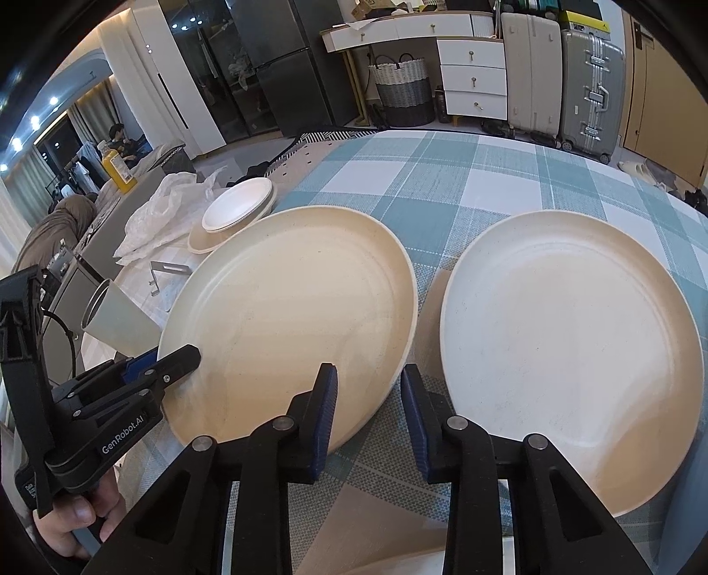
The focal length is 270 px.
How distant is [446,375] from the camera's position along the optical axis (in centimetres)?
12.8

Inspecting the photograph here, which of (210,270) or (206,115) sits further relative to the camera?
(206,115)

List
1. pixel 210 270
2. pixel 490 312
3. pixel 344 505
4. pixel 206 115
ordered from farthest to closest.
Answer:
pixel 206 115
pixel 210 270
pixel 490 312
pixel 344 505

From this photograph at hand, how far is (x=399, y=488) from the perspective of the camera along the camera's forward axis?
12.2cm

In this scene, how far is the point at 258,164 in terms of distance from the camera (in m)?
1.615

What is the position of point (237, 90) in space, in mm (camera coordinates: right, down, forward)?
(-1230, -2045, 1726)

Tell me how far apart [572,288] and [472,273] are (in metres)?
0.080

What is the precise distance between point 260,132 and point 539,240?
110.78 inches

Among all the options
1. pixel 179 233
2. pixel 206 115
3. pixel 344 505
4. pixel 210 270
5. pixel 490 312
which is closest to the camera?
pixel 344 505

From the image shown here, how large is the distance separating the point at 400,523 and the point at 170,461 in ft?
0.597

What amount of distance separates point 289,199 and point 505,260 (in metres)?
0.256

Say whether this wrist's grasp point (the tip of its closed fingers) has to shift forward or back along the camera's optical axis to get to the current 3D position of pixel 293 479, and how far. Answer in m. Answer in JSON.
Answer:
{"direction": "back", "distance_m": 0.067}

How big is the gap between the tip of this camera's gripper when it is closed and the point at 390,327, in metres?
0.044

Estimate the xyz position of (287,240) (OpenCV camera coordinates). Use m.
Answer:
(-0.071, -0.059, 0.230)

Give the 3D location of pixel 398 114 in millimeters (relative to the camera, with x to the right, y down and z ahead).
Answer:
(206, -1295, 1486)

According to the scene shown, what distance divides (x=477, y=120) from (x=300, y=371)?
6.335 feet

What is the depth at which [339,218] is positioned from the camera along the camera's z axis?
21.6 cm

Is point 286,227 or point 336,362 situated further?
point 286,227

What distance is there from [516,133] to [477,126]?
0.907ft

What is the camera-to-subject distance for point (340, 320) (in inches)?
7.14

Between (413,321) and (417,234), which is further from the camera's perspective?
(417,234)

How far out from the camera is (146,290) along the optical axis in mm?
430

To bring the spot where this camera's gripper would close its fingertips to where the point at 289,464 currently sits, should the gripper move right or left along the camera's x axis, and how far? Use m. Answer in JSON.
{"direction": "left", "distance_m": 0.023}

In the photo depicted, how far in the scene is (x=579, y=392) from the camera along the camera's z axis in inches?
4.69

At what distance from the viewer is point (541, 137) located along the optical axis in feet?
3.766

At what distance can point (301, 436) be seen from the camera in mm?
73

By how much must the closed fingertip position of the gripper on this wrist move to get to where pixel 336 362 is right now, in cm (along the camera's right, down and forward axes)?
(-2.1, -0.2, 3.7)
